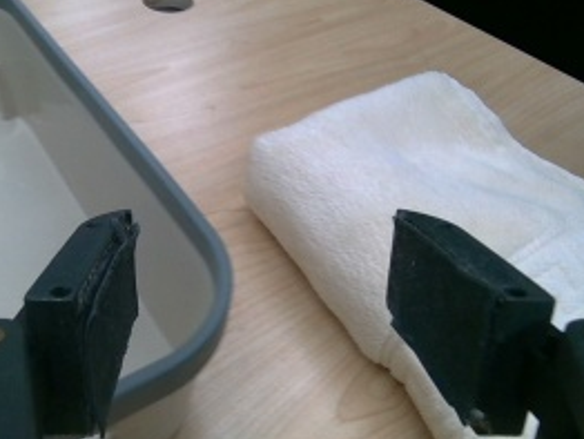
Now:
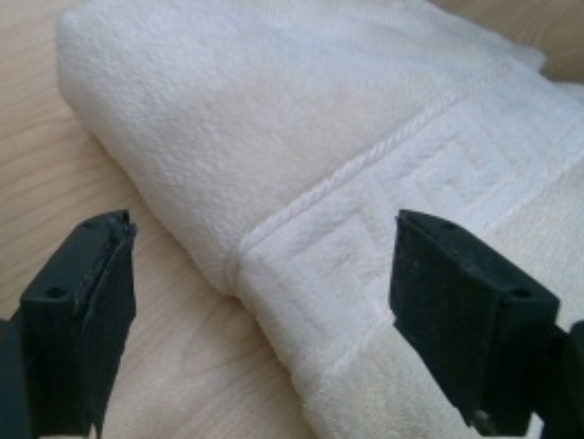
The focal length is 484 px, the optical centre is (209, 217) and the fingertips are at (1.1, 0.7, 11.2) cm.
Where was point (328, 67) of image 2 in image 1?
[461, 201]
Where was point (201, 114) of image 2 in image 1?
[373, 229]
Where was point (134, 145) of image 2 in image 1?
[315, 244]
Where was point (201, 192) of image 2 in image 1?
[373, 285]
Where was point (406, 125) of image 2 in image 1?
[521, 251]
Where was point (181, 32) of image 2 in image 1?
[352, 165]
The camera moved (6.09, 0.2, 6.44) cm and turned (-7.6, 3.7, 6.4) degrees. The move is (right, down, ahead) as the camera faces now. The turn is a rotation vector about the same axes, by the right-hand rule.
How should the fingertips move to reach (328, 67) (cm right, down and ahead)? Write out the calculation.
Same point in image 1: (461, 201)
Lens distortion: small
With the camera's turn undone = (461, 201) rotated by (7.6, -3.7, -6.4) degrees = (420, 112)
Shift in x = 420 - 328 = 92 px
Pixels from centre = 420 - 209 = 211 px
Depth = (focal length * move right - pixels from centre * move ahead) / shift = (484 * 6.09 - 211 * 6.44) / 92 = (2947.56 - 1358.84) / 92 = 1588.72 / 92 = 17.3 cm
Right of the camera = (x - centre x) * depth / focal length = (328 - 209) * 17.3 / 484 = 4.3 cm
Down from the camera = (y - centre y) * depth / focal length = (67 - 217) * 17.3 / 484 = -5.4 cm
From the fingertips = (right, down, depth) - fingertips = (4.3, -5.4, 17.3) - (1.1, 0.7, 11.2) = (3.2, -6.1, 6.1) cm
Between the fingers? no
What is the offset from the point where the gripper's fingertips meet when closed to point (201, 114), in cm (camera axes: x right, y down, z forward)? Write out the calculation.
Same point in image 1: (373, 229)
Lens distortion: small
With the camera's turn undone = (373, 229) rotated by (7.6, -3.7, -6.4) degrees = (337, 149)
Shift in x = 337 - 201 = 136 px
Pixels from centre = 337 - 209 = 128 px
Depth = (focal length * move right - pixels from centre * move ahead) / shift = (484 * 6.09 - 128 * 6.44) / 136 = (2947.56 - 824.32) / 136 = 2123.24 / 136 = 15.6 cm
Right of the camera = (x - centre x) * depth / focal length = (201 - 209) * 15.6 / 484 = -0.3 cm
Down from the camera = (y - centre y) * depth / focal length = (114 - 217) * 15.6 / 484 = -3.3 cm
From the fingertips = (right, down, depth) - fingertips = (-0.3, -3.3, 15.6) - (1.1, 0.7, 11.2) = (-1.4, -4.0, 4.4) cm
Between the fingers? no
